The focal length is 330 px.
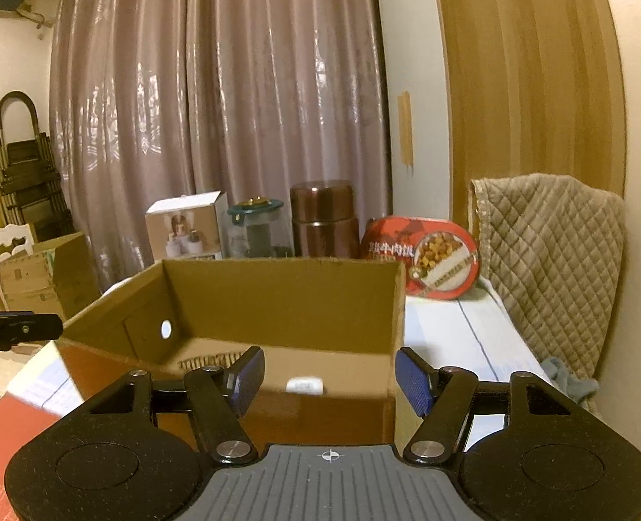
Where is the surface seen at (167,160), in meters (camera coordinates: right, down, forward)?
(-0.737, -0.485, 1.420)

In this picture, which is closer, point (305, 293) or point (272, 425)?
point (272, 425)

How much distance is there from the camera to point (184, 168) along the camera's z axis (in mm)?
1412

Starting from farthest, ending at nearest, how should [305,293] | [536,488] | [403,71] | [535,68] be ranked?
[403,71] > [535,68] > [305,293] > [536,488]

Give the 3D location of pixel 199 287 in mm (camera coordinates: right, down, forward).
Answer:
(-166, 35, 431)

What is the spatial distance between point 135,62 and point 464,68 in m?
1.563

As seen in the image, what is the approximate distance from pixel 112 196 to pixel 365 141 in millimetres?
1312

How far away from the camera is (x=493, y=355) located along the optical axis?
36.8 centimetres

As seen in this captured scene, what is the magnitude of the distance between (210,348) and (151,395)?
0.395m

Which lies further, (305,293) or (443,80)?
(443,80)

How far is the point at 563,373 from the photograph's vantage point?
51.7cm

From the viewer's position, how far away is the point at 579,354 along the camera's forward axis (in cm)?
58.5

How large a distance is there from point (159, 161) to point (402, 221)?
133.6 centimetres

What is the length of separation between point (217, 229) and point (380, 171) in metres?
1.000

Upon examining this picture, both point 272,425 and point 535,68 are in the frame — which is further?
point 535,68

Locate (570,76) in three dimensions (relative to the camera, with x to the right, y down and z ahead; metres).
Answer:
(0.533, -0.407, 0.476)

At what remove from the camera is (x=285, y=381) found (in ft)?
1.210

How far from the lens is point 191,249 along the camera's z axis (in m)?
0.547

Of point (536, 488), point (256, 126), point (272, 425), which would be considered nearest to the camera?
point (536, 488)

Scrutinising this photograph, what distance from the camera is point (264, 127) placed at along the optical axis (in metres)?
1.379

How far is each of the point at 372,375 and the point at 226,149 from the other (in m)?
1.267

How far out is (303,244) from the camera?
548 mm

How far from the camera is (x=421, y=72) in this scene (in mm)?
683
